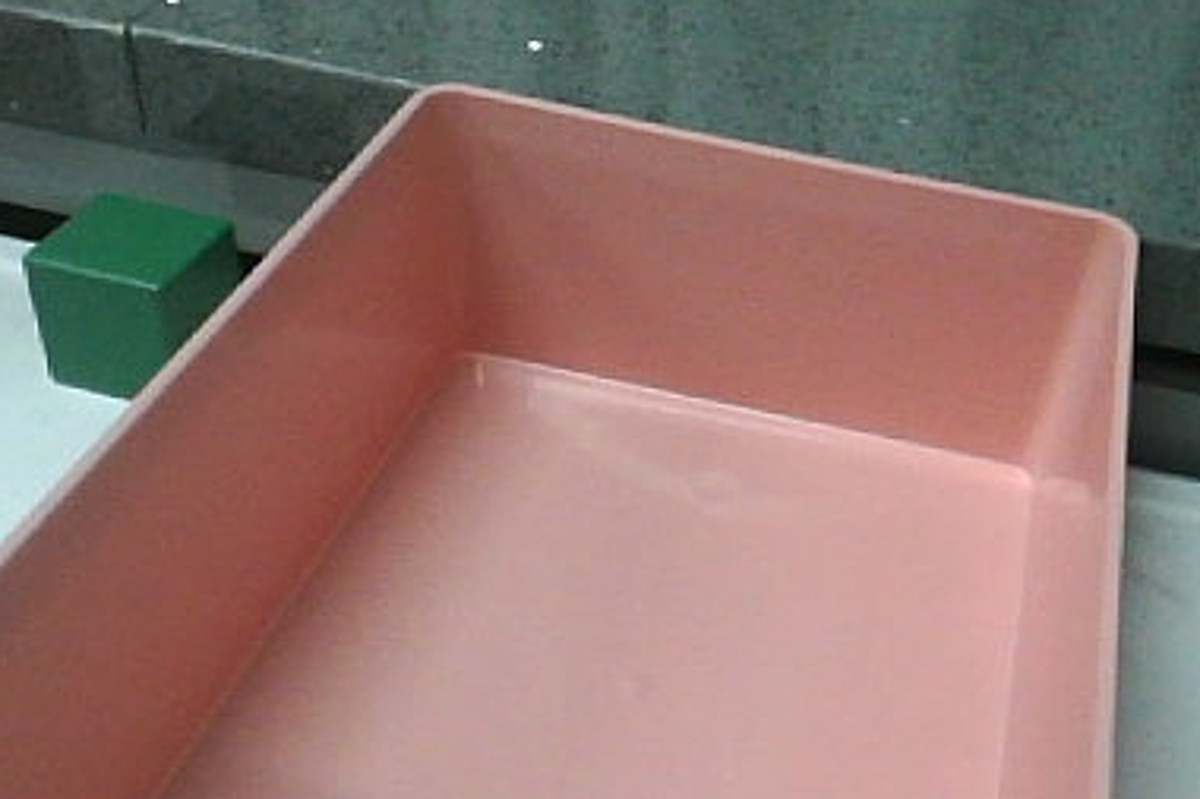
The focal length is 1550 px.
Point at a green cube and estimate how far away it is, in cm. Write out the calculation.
Pixel: (131, 276)
Edges: (47, 356), (190, 213)
Span in the image = sqrt((190 - 47)**2 + (356 - 213)**2) = 202 px
True span ~ 6.8 cm
Distance from the camera = focal length * true span / span in the image = 1550 * 6.8 / 202 = 52.2 cm
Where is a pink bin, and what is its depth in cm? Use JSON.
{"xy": [620, 519], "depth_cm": 51.4}
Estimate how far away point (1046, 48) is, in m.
0.624
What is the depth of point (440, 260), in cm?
53.4
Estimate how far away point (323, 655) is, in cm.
45.1
